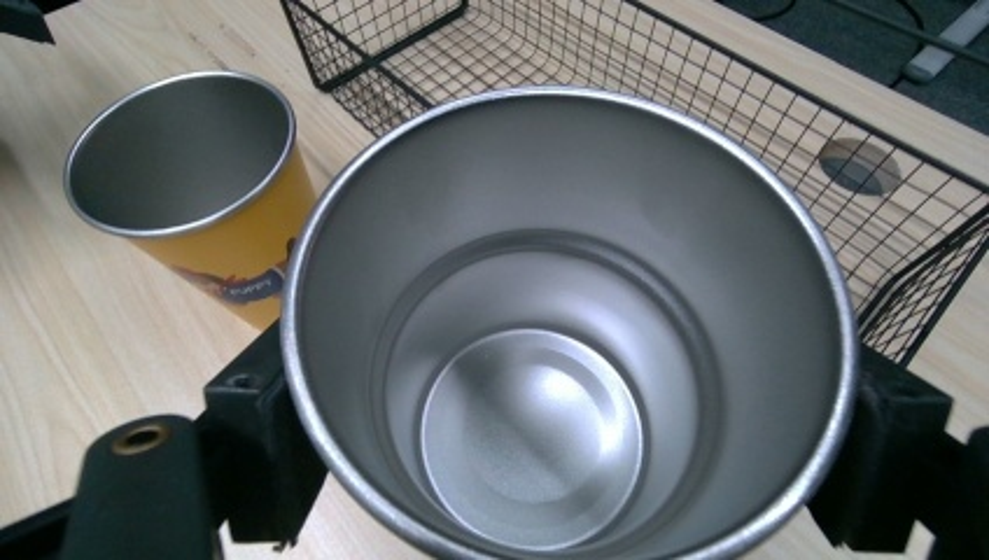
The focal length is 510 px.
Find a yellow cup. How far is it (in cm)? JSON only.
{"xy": [187, 180], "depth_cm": 23.7}
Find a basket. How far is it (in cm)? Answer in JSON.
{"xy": [400, 57], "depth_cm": 38.9}
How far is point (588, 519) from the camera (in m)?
0.09
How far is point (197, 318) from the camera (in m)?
0.28
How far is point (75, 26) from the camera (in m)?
0.42
